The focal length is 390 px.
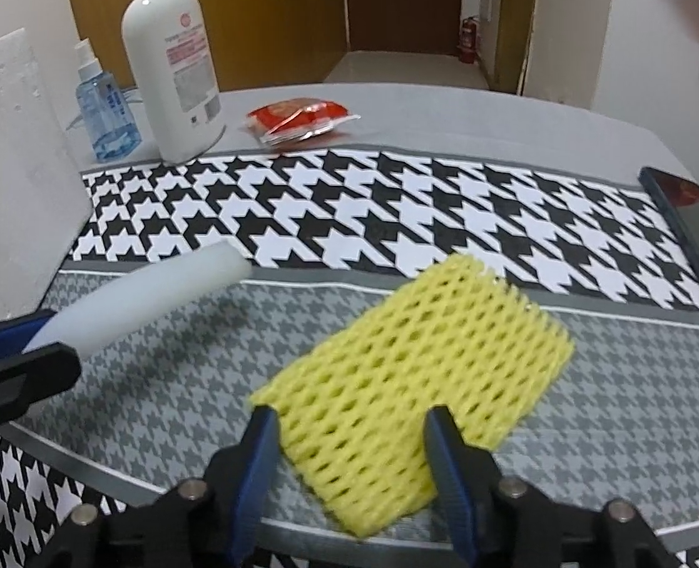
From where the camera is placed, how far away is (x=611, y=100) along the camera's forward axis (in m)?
0.88

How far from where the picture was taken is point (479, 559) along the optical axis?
0.06 m

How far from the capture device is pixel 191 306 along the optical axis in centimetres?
17.3

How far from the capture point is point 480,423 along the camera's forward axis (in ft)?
0.39

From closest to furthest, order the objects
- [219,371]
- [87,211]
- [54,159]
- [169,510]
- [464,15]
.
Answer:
[169,510]
[219,371]
[54,159]
[87,211]
[464,15]

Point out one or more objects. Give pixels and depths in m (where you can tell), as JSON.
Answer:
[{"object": "red snack packet", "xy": [296, 119], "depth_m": 0.257}, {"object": "blue spray bottle", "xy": [102, 111], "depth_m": 0.279}, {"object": "grey houndstooth cloth", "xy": [662, 392], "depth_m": 0.124}, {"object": "yellow foam net", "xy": [413, 367]}, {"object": "tube", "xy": [149, 303], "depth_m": 0.119}, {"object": "white pump bottle", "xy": [175, 67], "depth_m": 0.224}]

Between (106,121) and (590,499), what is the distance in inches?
17.14

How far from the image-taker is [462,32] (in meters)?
2.78

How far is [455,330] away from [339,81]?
2.86m

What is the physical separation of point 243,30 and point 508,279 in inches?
65.34

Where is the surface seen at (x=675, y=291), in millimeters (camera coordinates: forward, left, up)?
(162, -188, 1)

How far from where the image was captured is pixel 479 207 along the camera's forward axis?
0.21 metres

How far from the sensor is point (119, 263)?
0.20 meters

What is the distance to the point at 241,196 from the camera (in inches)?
9.19

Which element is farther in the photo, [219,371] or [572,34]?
[572,34]

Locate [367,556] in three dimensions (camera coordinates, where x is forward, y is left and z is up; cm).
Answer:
(9.8, -0.6, -8.5)

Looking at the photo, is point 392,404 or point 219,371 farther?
point 219,371

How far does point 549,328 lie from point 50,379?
184 mm
